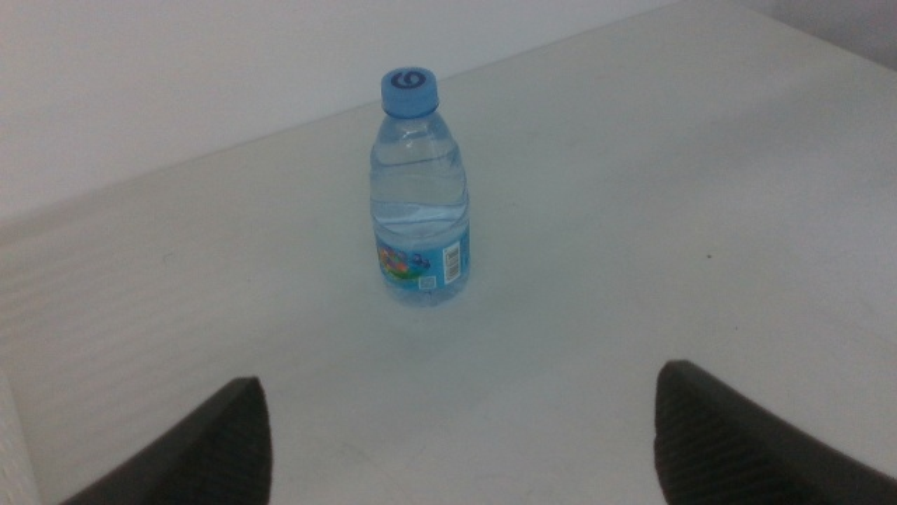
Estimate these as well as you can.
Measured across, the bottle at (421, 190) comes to 2.4 in.
